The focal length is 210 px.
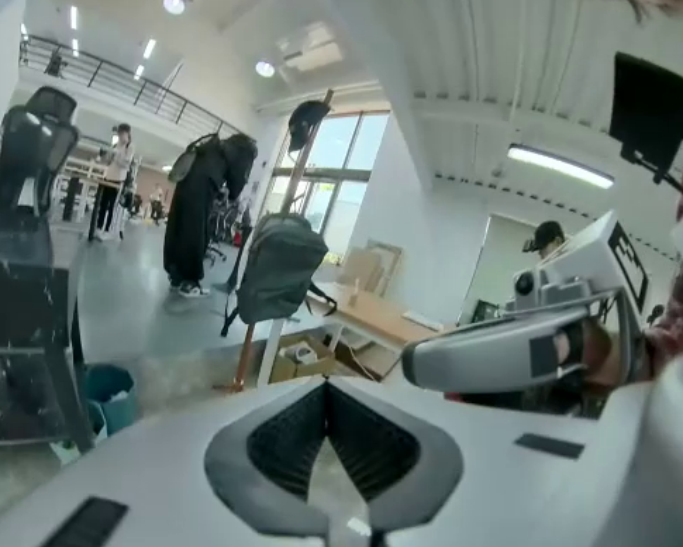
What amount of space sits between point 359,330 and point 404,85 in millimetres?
2280

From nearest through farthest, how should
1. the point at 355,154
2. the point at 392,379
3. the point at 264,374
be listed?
1. the point at 264,374
2. the point at 392,379
3. the point at 355,154

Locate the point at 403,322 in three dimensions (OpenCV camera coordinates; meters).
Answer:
(0.351, 0.274, 1.172)

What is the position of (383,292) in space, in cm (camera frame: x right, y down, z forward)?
(76.0, 34.3, 379.4)

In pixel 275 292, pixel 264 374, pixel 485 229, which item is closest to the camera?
pixel 275 292

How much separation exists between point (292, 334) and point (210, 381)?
698mm

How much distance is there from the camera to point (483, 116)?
1.57 meters

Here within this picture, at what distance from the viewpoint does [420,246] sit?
11.974 feet

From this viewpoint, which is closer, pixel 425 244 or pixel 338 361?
pixel 338 361

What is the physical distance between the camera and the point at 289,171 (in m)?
5.42

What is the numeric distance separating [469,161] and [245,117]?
6.33 meters

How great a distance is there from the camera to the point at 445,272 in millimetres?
3424

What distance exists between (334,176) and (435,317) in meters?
3.86

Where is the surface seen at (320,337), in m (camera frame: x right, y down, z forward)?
(-0.204, 0.636, 2.045)

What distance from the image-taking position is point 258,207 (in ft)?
18.41

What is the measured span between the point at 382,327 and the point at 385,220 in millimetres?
3341

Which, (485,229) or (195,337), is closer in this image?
(195,337)

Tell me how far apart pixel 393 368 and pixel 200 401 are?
1887 mm

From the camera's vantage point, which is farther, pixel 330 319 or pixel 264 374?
pixel 264 374

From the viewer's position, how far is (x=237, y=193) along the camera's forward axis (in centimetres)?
162.6

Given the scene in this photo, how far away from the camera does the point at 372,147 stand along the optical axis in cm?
448.9

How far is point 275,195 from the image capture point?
5.57 m

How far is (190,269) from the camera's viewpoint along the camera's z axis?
4.850 feet
